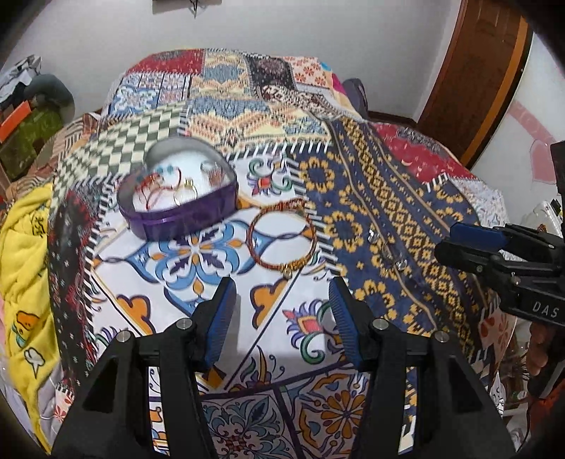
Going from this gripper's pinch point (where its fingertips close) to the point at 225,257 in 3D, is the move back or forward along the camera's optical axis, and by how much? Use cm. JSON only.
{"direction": "forward", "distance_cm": 2.1}

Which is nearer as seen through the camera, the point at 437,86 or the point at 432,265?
the point at 432,265

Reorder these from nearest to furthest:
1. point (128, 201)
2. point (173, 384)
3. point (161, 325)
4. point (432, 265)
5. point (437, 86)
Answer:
point (173, 384), point (161, 325), point (128, 201), point (432, 265), point (437, 86)

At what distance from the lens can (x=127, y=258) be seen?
5.27 inches

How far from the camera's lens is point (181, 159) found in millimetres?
180

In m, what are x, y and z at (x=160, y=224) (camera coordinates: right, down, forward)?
(-0.090, -0.002, 0.141)

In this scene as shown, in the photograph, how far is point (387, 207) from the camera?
21.7 cm

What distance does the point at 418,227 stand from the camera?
0.193 m

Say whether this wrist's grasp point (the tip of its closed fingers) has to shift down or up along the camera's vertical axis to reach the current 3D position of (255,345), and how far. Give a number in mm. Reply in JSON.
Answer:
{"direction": "down", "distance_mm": 37}

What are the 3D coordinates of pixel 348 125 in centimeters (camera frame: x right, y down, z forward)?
(8.8, -13.7, 25.9)

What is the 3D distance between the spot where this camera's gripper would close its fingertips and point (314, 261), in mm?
42

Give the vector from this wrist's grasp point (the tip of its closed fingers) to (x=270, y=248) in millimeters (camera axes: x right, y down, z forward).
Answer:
(-9, -19, 33)

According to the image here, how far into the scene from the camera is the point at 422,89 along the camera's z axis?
1.460 m

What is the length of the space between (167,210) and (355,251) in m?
0.151

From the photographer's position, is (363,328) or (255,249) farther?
(255,249)

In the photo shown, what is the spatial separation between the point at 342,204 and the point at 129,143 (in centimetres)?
25.4

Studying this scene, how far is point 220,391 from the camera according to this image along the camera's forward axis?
0.093 metres

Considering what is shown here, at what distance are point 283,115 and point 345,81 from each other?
4.865ft

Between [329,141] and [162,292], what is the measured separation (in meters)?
0.227

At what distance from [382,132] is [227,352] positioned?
32.8cm

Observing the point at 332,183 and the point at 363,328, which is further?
the point at 332,183

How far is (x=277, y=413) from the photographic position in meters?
0.089

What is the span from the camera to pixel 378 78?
4.432 ft

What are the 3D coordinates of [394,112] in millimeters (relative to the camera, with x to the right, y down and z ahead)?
(1081, -1120, 1683)

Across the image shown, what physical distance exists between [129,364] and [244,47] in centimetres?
152.2

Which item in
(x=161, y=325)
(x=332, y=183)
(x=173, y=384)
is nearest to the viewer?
(x=173, y=384)

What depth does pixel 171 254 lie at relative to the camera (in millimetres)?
145
